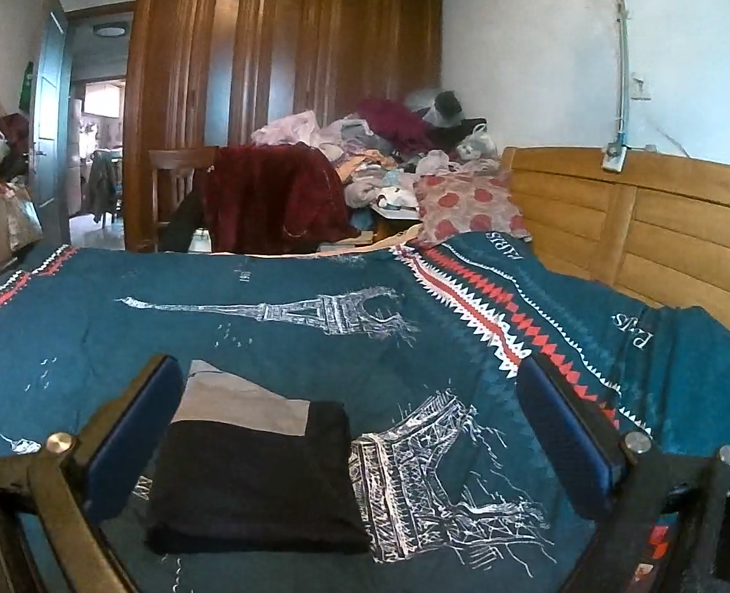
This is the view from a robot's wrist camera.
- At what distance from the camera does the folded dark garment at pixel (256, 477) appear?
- 46.0 cm.
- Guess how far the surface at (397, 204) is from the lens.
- 171.3 cm.
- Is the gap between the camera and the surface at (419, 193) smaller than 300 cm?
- Yes.
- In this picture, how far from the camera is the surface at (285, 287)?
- 117.6 cm.
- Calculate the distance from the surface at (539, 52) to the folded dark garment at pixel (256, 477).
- 176.5 cm.
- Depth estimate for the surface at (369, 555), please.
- 38.3 cm.
